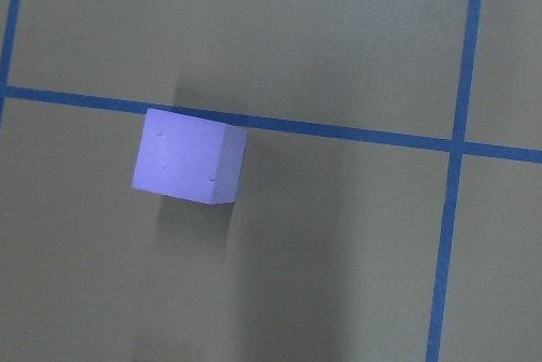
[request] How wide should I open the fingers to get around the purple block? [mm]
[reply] Maybe 80 mm.
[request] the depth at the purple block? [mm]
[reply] It's 363 mm away.
